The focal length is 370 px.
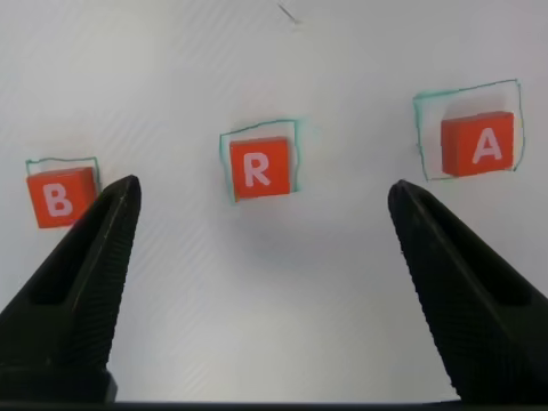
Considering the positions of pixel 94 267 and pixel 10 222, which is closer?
pixel 94 267

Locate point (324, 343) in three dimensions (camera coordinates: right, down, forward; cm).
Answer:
(3.2, 8.9, 24.5)

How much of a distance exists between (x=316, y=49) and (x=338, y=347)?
0.183m

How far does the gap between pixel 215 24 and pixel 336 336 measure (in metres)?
0.199

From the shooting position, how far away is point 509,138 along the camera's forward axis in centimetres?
20.4

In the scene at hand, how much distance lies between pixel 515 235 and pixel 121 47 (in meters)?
0.251

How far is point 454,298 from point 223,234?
0.459 ft

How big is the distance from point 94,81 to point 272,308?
167 millimetres

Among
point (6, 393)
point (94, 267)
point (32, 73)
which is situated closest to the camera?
point (6, 393)

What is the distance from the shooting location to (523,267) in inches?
9.67

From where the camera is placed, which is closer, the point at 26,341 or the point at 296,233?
the point at 26,341

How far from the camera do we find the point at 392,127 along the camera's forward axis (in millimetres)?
210

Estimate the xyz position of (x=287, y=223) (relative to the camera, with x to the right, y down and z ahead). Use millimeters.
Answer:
(7, 10, 218)

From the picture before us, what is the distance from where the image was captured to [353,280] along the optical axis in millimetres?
234

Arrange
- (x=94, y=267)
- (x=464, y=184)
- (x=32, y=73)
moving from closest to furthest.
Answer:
(x=94, y=267), (x=32, y=73), (x=464, y=184)

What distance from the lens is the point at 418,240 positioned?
0.117 metres

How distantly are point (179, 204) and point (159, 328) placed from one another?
8.3cm

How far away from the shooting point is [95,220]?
101 millimetres

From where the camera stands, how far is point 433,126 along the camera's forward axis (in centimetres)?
21.3

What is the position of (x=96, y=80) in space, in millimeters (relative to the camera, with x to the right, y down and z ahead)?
(-93, -66, 184)

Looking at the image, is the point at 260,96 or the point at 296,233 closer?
the point at 260,96

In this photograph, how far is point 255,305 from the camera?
0.757 feet

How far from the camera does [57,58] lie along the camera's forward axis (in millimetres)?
178
